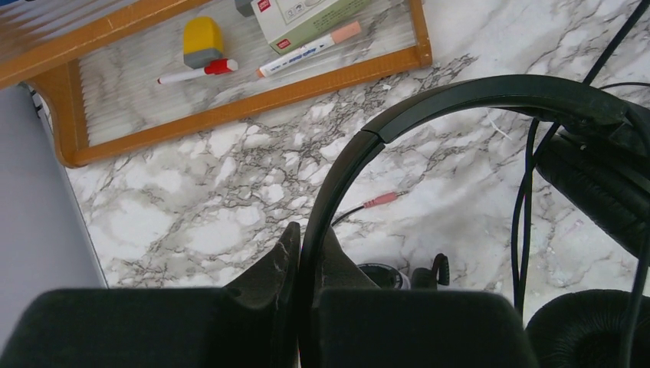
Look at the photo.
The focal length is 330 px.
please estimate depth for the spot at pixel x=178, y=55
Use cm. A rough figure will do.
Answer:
Somewhere near 43 cm.
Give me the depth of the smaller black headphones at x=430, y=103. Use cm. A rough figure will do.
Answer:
Looks like 10 cm.
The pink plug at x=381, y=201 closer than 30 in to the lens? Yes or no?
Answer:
yes
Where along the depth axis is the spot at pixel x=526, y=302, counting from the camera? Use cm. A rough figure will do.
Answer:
About 31 cm from the camera.
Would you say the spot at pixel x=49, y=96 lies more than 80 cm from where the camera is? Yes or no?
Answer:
no
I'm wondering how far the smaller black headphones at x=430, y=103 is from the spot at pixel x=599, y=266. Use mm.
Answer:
approx 306 mm
